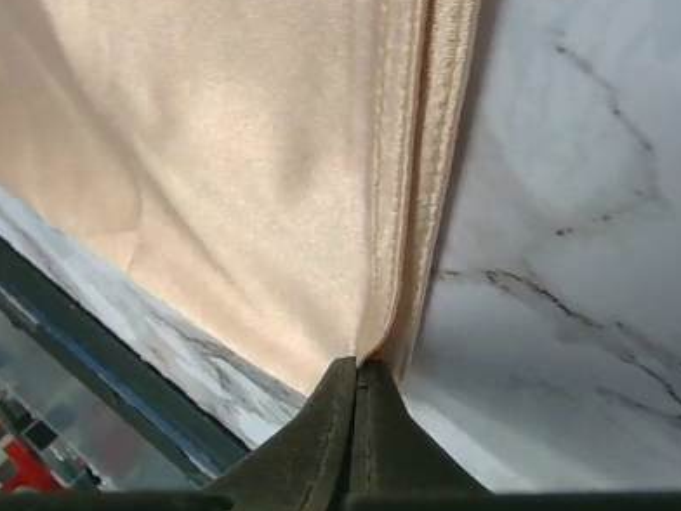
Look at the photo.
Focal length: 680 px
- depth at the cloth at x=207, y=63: 12cm
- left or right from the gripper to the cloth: Left
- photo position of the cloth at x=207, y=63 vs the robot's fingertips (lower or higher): Higher
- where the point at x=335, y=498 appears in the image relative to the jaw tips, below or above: Below
